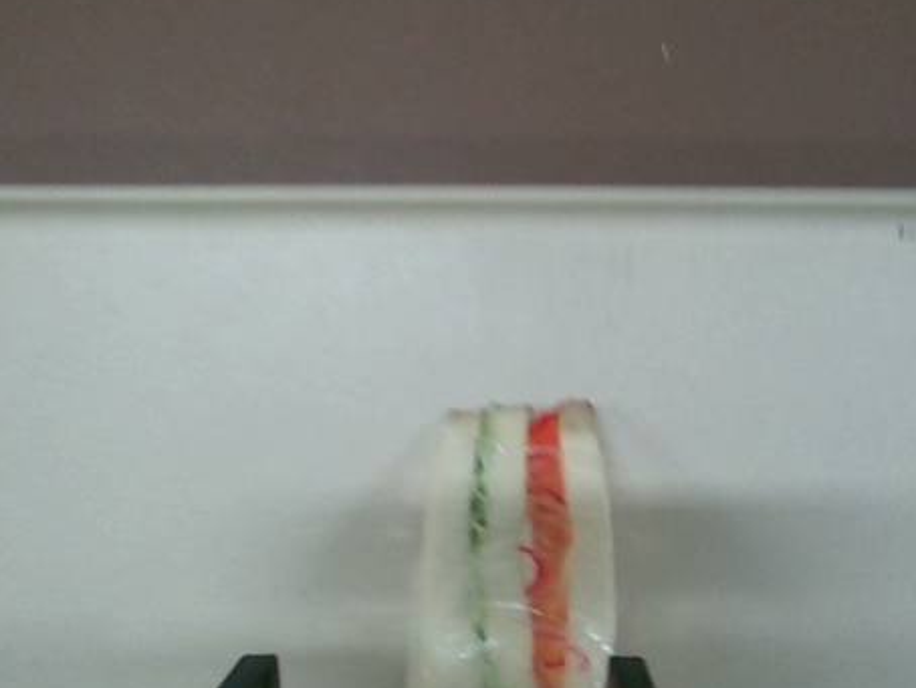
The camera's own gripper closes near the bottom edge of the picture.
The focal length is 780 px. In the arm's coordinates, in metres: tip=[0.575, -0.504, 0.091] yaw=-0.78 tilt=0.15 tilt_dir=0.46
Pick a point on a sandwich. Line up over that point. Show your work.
Sandwich: at (511, 646)
Going straight down, the gripper lands at: (451, 624)
Offset right in the picture ~ 0.015 m
Offset up in the picture ~ -0.005 m
Picture right, in the arm's axes = (cos(yaw), sin(yaw)) = (cos(-0.78), sin(-0.78)) = (0.711, -0.703)
Picture up, in the arm's axes = (-sin(yaw), cos(yaw)) = (0.703, 0.711)
Move = offset right * picture right + offset up * picture up = 0.015 * (0.711, -0.703) + (-0.005) * (0.703, 0.711) = (0.007, -0.014) m
New position = tip + move = (0.575, -0.504) + (0.007, -0.014) = (0.582, -0.518) m
Length of the move = sqrt(0.007**2 + (-0.014)**2) = 0.016 m
Lined up before the move (within 0.02 m)? 0.016 < 0.02, so yes
